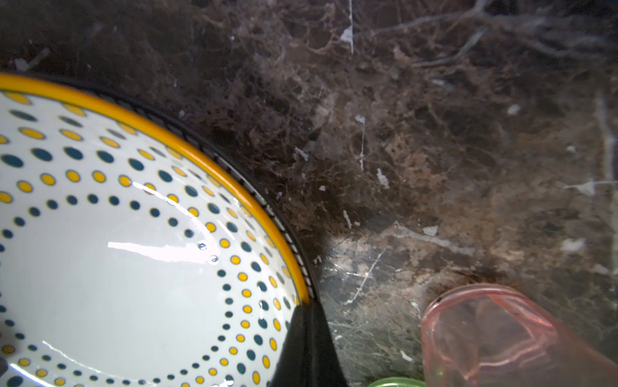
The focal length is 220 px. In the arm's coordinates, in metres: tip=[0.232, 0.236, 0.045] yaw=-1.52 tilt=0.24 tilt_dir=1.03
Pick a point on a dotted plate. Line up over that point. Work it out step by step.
Dotted plate: at (151, 291)
Where the gripper would land: (319, 261)
Error right in the picture: about -0.099 m
Error up in the picture: about -0.017 m
Picture right, in the arm's axes = (cos(yaw), sin(yaw)) = (cos(-1.52), sin(-1.52)) = (0.051, -0.999)
Picture up, in the arm's axes = (-sin(yaw), cos(yaw)) = (0.999, 0.051)
Move = error right * picture right + error up * picture up = -0.099 * (0.051, -0.999) + (-0.017) * (0.999, 0.051) = (-0.022, 0.098) m
Goal = tip + move = (0.232, 0.236) + (-0.022, 0.098) = (0.210, 0.334) m
Length of the move = sqrt((-0.022)^2 + 0.098^2) = 0.100 m
Already lined up (within 0.02 m)? 0.100 >= 0.02, so no
